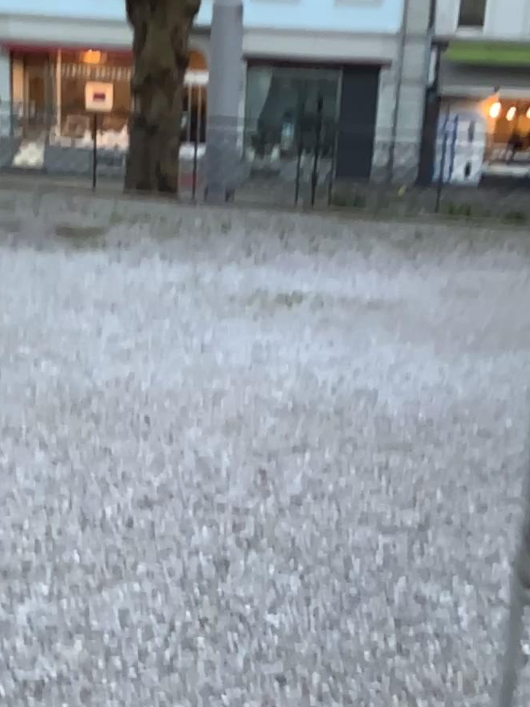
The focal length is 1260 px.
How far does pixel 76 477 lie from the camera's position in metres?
4.95

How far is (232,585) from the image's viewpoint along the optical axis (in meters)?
3.96

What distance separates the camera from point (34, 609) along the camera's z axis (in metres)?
3.70

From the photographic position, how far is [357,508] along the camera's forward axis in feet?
15.6

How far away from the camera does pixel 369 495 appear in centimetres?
490

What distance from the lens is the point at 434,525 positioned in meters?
4.60
